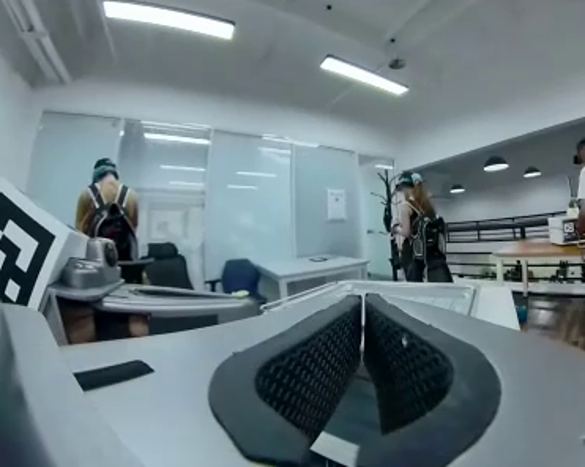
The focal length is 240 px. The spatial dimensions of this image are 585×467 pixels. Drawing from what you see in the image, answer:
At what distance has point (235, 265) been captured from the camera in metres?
2.851

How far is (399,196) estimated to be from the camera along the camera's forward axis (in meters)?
1.970

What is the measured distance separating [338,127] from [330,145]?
386 mm

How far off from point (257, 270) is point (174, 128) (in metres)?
2.011

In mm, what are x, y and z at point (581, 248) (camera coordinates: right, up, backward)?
(2293, -293, -1081)

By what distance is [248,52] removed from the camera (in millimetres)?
2761

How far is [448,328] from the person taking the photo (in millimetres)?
71

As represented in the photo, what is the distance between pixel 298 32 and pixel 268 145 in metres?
1.542

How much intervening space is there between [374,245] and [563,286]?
9.273 feet

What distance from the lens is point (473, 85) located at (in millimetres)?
2288

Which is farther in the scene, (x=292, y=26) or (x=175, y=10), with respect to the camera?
(x=292, y=26)

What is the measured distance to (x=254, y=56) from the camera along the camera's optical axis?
9.250 feet

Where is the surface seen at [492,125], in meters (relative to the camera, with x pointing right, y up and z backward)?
(2.598, 1.358, -2.180)

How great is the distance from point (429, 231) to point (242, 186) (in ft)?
7.458

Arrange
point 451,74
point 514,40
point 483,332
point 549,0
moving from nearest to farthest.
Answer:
point 483,332 → point 549,0 → point 514,40 → point 451,74

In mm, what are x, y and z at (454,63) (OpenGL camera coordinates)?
(2262, 2439, -2332)

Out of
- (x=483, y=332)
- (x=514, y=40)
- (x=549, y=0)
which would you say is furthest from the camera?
(x=514, y=40)

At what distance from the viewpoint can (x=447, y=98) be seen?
274.4cm

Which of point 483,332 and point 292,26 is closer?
point 483,332

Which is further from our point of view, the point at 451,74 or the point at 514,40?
the point at 451,74

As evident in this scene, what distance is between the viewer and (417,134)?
11.142 ft

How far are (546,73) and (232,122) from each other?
13.556 ft

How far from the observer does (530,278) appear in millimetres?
2131
